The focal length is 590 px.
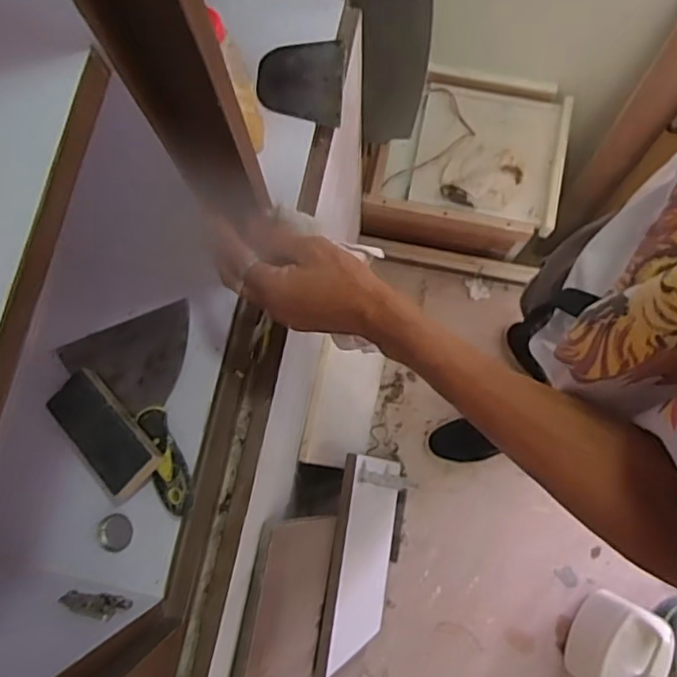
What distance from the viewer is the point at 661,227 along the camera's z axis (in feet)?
1.372

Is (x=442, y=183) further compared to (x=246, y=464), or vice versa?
(x=442, y=183)

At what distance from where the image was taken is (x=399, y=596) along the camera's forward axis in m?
1.252

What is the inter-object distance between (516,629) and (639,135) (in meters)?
1.055

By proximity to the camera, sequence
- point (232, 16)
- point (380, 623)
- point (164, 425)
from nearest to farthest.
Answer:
1. point (164, 425)
2. point (232, 16)
3. point (380, 623)

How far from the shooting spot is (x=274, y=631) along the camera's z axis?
0.794 meters

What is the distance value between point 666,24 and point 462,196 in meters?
0.460

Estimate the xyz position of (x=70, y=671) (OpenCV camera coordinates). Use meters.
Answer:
(-0.176, 0.218, 0.390)

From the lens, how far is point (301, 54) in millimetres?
678

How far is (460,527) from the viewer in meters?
1.304

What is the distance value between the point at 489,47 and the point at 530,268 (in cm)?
47.0

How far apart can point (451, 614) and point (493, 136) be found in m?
1.034

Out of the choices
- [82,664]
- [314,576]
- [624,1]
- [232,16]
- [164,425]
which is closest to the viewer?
[82,664]

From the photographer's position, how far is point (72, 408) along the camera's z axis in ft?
1.904

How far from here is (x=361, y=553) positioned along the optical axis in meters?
1.262

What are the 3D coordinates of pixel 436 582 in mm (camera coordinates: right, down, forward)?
(208, 520, 1266)

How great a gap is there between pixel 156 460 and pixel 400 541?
33.83 inches

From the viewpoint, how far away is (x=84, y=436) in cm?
57.0

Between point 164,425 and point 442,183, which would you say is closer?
point 164,425

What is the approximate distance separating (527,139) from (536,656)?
3.631ft

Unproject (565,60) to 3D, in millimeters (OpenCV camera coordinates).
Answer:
(448, -550, 1175)

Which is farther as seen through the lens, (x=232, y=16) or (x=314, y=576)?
(x=314, y=576)

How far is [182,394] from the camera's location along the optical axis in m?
0.603
